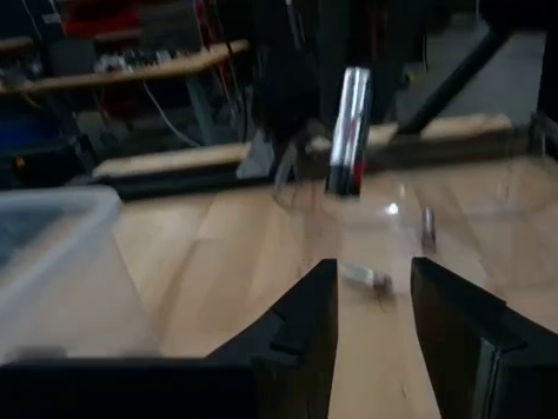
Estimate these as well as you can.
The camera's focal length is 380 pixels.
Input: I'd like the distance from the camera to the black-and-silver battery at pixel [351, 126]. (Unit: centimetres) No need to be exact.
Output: 14 centimetres
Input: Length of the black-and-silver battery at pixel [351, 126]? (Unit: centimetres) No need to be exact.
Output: 5 centimetres
